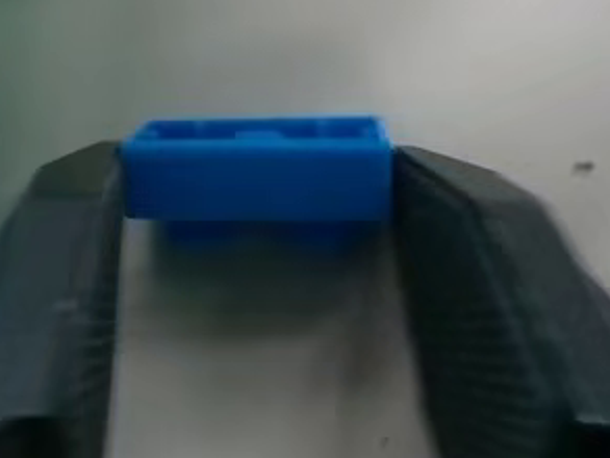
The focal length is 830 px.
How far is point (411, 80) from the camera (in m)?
0.106
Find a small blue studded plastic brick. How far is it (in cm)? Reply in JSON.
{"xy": [257, 169], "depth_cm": 10.0}
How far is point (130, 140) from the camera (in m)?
0.102
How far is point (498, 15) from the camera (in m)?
0.109
